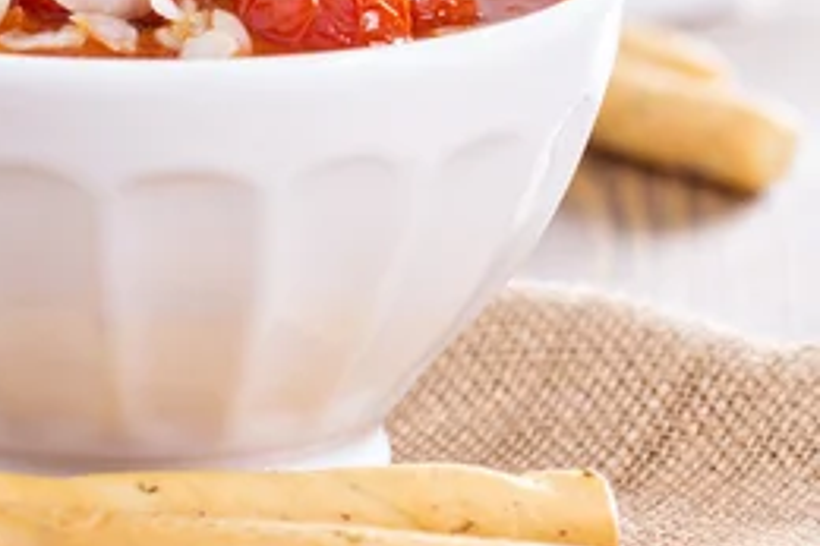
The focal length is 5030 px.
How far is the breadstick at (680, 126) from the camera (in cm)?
94.0
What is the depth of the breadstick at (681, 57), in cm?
97.3
